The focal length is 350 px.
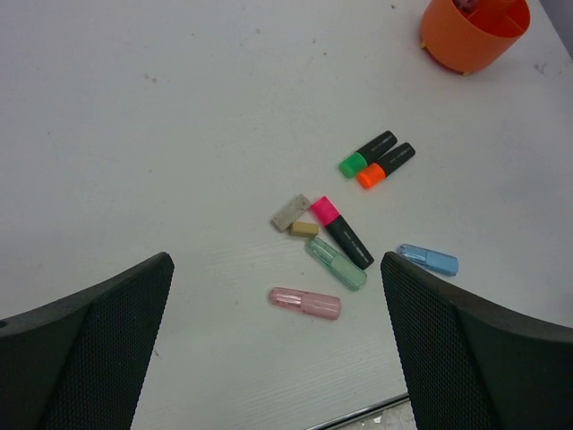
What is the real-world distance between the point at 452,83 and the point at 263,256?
0.446 meters

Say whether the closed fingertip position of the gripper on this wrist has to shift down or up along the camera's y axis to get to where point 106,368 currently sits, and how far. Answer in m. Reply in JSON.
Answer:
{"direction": "down", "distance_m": 0.019}

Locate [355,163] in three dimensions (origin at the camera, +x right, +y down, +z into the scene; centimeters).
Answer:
(8.6, -7.4, 47.4)

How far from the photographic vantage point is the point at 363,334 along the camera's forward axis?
0.418m

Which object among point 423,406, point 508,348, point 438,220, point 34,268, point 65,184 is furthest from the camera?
point 438,220

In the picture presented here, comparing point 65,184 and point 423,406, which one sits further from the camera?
point 65,184

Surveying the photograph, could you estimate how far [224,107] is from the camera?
0.473 meters

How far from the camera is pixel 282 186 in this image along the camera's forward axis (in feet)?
1.494

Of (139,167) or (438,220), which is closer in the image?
(139,167)

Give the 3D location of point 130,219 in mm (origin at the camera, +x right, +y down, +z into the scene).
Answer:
(-186, 2, 398)

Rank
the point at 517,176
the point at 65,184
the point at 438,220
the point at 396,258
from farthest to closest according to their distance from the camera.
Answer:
the point at 517,176 > the point at 438,220 > the point at 65,184 > the point at 396,258

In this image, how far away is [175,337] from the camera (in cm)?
37.1

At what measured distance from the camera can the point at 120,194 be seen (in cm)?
40.5

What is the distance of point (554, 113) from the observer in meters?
0.627

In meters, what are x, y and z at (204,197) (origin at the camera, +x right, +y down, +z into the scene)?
(-0.107, -0.025, 0.427)

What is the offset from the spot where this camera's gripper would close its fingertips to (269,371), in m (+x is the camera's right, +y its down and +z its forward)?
(-0.017, 0.144, 0.233)

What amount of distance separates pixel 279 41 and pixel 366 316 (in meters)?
0.420

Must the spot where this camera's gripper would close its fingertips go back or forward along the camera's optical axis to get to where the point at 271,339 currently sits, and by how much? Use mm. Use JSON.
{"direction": "forward", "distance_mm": 244}

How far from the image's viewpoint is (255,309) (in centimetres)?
39.9

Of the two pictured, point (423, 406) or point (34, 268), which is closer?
point (423, 406)

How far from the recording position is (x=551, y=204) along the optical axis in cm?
55.4

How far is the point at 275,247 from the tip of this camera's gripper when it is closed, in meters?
0.280

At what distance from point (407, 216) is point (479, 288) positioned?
13.9 centimetres

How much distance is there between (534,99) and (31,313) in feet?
2.551

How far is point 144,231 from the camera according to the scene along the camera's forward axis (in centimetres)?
39.8

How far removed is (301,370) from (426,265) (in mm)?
210

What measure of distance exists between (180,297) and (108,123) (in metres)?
0.235
